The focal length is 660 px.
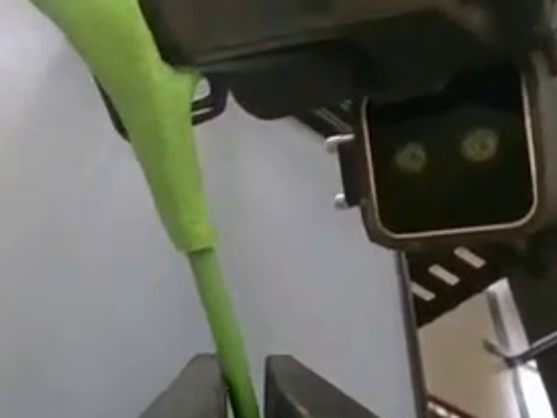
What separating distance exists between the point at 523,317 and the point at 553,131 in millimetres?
2939

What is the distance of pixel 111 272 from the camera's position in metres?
0.45

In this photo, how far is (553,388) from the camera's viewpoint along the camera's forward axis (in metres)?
2.65

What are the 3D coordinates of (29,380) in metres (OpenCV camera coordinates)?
(-0.141, 0.097, 0.351)

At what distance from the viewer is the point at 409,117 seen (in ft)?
0.59

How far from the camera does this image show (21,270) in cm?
39.6

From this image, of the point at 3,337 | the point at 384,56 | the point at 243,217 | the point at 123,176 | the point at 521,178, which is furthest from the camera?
the point at 243,217

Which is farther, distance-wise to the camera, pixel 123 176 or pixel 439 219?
pixel 123 176

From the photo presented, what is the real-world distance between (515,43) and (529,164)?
0.04 metres

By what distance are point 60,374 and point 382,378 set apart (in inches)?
11.85

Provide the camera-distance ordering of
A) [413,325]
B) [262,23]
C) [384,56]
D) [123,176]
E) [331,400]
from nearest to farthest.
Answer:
[331,400], [262,23], [384,56], [123,176], [413,325]

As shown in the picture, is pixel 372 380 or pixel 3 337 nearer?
pixel 3 337

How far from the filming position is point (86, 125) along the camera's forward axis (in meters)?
0.53

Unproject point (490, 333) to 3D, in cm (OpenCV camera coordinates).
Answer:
(85.2, 51.5, 280.3)

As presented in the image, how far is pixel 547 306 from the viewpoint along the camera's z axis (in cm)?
282.0

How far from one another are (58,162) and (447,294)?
63.0 centimetres

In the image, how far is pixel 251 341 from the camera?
496 mm

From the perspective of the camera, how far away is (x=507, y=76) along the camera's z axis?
0.549 ft

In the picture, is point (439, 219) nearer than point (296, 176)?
Yes

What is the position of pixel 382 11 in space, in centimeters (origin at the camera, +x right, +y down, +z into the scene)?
(1.7, -3.4, 12.1)

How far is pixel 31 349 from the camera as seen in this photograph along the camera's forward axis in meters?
0.36

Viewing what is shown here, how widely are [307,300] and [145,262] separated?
0.16 m

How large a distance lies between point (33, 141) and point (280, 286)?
0.759 feet
